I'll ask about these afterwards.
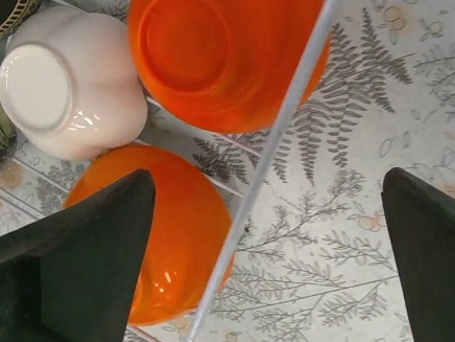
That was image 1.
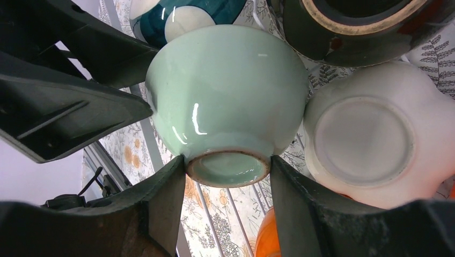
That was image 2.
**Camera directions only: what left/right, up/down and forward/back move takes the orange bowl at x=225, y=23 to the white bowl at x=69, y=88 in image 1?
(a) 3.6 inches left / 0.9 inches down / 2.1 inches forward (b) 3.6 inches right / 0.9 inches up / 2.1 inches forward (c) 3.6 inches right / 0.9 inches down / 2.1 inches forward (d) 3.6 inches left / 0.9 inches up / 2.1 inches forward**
a

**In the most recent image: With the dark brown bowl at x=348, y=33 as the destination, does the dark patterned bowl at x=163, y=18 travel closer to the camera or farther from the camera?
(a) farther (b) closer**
b

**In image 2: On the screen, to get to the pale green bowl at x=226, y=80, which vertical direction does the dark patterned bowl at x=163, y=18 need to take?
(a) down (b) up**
a

